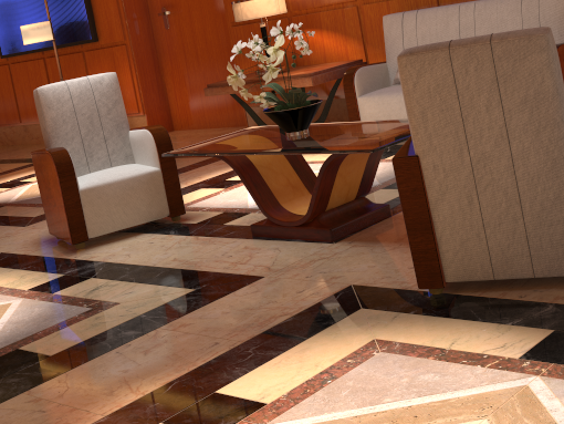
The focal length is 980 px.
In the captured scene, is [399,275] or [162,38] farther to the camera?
[162,38]

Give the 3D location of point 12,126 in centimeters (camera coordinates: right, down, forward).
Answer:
(-347, -109, 1245)

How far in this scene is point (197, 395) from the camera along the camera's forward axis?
3302 mm

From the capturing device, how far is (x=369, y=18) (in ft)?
26.8

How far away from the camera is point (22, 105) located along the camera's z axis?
12079mm

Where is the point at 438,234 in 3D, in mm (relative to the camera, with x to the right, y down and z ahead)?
(585, 79, 3741)

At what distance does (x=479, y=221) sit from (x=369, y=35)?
4.81 metres

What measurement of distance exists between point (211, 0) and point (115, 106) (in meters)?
3.99

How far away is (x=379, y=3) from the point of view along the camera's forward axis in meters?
8.07

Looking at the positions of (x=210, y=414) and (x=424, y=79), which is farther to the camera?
(x=424, y=79)

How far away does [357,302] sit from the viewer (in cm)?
394

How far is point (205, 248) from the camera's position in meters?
5.25

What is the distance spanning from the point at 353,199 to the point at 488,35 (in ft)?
6.23

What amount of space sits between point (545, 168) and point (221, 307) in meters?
1.48

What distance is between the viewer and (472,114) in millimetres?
3508

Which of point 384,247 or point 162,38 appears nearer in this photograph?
point 384,247

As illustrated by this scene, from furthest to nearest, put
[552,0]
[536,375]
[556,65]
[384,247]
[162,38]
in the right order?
[162,38]
[552,0]
[384,247]
[556,65]
[536,375]

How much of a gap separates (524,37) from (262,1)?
15.9 feet

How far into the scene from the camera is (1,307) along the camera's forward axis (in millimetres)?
4822

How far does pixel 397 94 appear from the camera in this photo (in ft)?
24.1

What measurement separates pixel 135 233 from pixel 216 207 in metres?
0.58

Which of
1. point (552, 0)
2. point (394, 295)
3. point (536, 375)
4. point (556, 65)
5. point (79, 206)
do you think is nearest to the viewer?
point (536, 375)

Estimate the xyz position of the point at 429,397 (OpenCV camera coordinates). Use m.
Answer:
(0.43, 0.54, 2.98)
